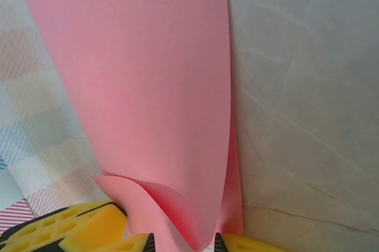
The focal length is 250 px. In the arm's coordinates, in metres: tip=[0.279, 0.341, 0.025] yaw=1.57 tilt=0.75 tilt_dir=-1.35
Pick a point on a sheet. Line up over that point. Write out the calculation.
Sheet: at (158, 93)
Spot straight below the gripper: (204, 225)
Gap right in the image ~ -0.021 m
Gap up in the image ~ 0.050 m
Image right, in the arm's axes = (cos(yaw), sin(yaw)) = (cos(1.57), sin(1.57)) = (0.001, 1.000)
Image up, in the arm's axes = (-sin(yaw), cos(yaw)) = (-1.000, 0.001)
Move = gap right * image right + gap up * image up = -0.021 * (0.001, 1.000) + 0.050 * (-1.000, 0.001) = (-0.050, -0.021) m
New position = tip + move = (0.279, 0.341) + (-0.050, -0.021) = (0.229, 0.320) m
Length of the move = sqrt((-0.050)**2 + (-0.021)**2) = 0.054 m
Lined up to begin with (within 0.02 m)? 0.054 >= 0.02, so no
